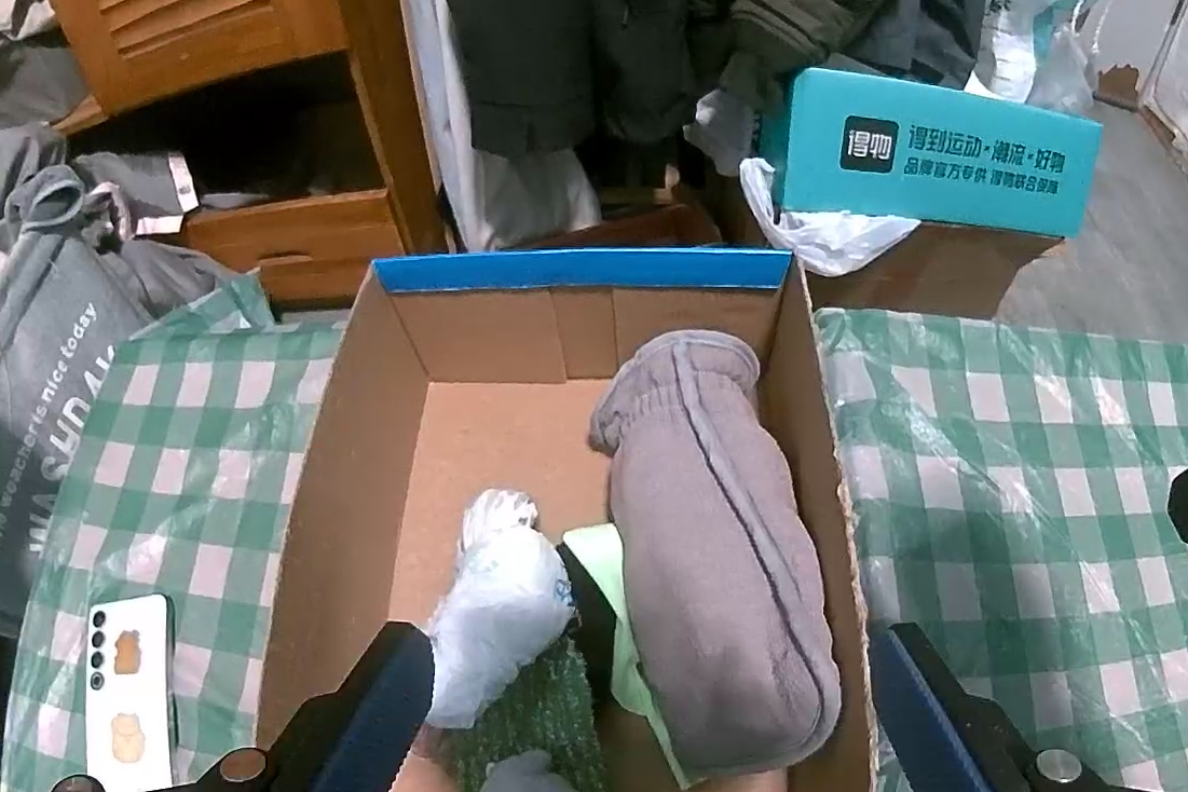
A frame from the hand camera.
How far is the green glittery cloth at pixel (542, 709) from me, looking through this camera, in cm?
approximately 27 centimeters
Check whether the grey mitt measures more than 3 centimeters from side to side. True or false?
true
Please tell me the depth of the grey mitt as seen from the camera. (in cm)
approximately 27 centimeters
